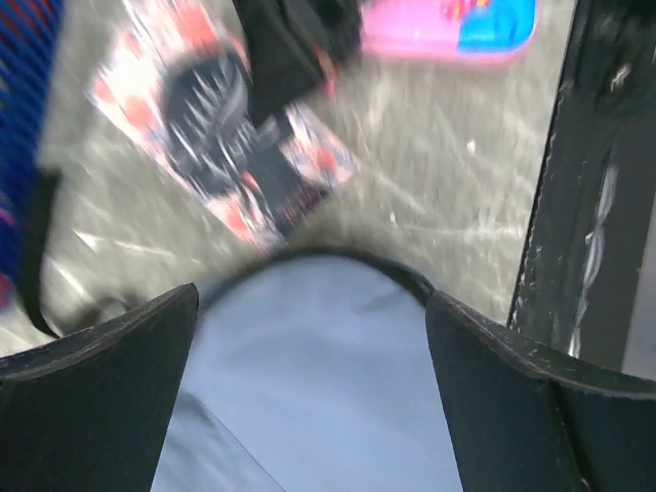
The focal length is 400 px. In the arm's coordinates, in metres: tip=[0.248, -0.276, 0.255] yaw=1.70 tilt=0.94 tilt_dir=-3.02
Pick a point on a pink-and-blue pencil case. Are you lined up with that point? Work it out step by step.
Pink-and-blue pencil case: at (450, 26)
Where the gripper would land if it went straight down: (317, 284)
Error right in the picture ≈ 0.117 m
Error up in the picture ≈ 0.234 m
Picture right, in the arm's axes = (cos(yaw), sin(yaw)) = (cos(1.70), sin(1.70)) = (-0.129, 0.992)
Picture up, in the arm's axes = (-sin(yaw), cos(yaw)) = (-0.992, -0.129)
Move = error right × picture right + error up × picture up = 0.117 × (-0.129, 0.992) + 0.234 × (-0.992, -0.129) = (-0.247, 0.086) m
Target = tip + move = (0.248, -0.276) + (-0.247, 0.086) = (0.001, -0.190) m
Length of the move = √((-0.247)² + 0.086²) = 0.262 m
Lined up (within 0.02 m)? 0.262 ≥ 0.02, so no
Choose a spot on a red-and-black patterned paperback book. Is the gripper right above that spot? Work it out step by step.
Red-and-black patterned paperback book: at (220, 132)
Where the gripper would land if it went straight down: (317, 284)
Error right in the picture ≈ -0.087 m
Error up in the picture ≈ 0.129 m
Picture right, in the arm's axes = (cos(yaw), sin(yaw)) = (cos(1.70), sin(1.70)) = (-0.129, 0.992)
Picture up, in the arm's axes = (-sin(yaw), cos(yaw)) = (-0.992, -0.129)
Move = error right × picture right + error up × picture up = -0.087 × (-0.129, 0.992) + 0.129 × (-0.992, -0.129) = (-0.117, -0.103) m
Target = tip + move = (0.248, -0.276) + (-0.117, -0.103) = (0.131, -0.379) m
Length of the move = √((-0.117)² + (-0.103)²) = 0.156 m
Lined up (within 0.02 m)? 0.156 ≥ 0.02, so no
